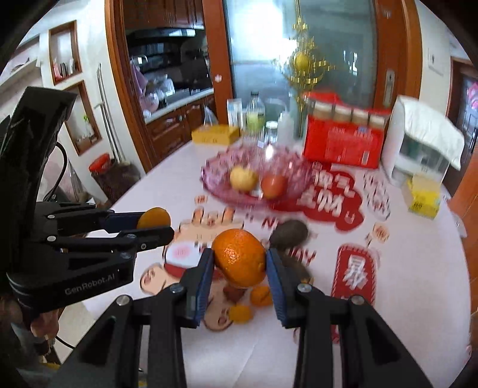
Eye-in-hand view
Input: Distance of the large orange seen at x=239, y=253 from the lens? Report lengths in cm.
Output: 10.9 centimeters.
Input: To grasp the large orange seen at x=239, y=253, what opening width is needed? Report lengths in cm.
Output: 4.3 centimeters.
